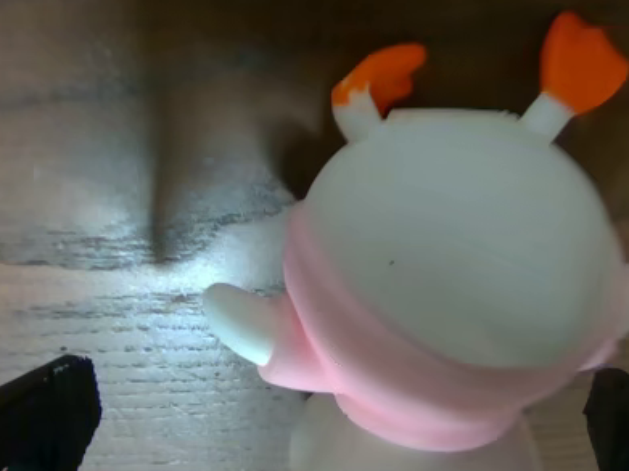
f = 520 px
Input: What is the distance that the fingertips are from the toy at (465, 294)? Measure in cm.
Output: Something like 3.4cm.
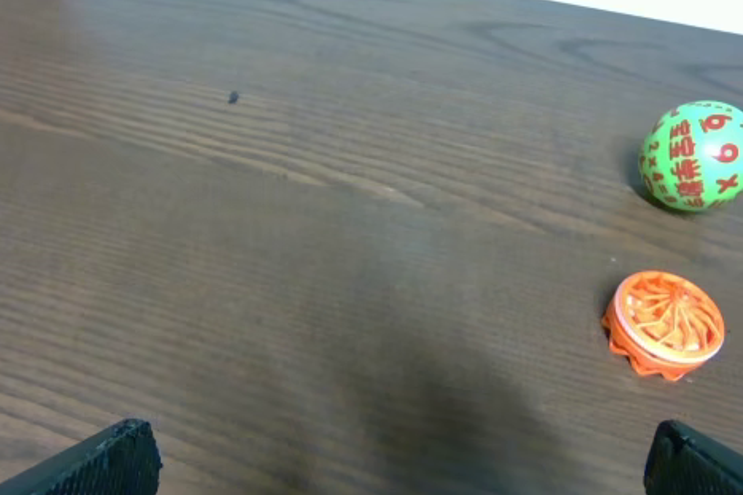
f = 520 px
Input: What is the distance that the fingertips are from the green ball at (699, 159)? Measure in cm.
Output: Something like 27.8cm.
